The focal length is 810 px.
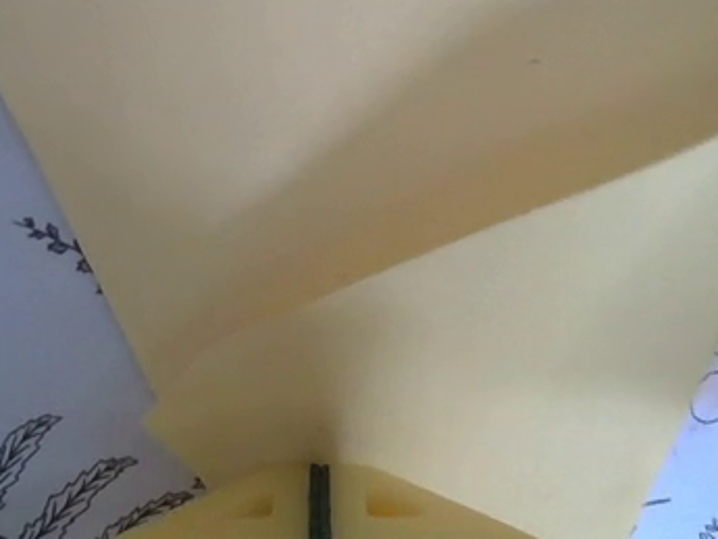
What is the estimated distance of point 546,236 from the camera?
3.98 inches

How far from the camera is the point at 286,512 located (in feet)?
0.260

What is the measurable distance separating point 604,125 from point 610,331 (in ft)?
0.088

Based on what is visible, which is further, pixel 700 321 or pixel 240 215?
pixel 700 321

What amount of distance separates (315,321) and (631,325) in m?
0.045

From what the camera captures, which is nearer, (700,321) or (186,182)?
(186,182)

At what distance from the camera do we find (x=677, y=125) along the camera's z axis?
10.7 cm

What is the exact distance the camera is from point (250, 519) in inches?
3.12

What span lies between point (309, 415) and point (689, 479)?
63mm

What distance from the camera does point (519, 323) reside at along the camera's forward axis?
10.2cm

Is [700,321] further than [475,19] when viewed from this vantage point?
Yes

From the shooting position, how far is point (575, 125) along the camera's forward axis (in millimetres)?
101

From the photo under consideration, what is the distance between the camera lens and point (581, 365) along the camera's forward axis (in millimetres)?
108

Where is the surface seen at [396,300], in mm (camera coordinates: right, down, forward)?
(4, 3, 95)

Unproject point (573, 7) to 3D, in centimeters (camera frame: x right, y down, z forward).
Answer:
(2.6, -3.2, 9.9)

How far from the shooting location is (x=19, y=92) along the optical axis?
0.079 meters

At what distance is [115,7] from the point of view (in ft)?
0.266

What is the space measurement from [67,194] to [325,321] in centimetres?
3.2

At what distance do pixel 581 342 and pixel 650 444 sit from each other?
23 millimetres

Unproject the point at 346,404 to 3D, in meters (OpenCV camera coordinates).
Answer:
(-0.002, 0.016, 0.095)
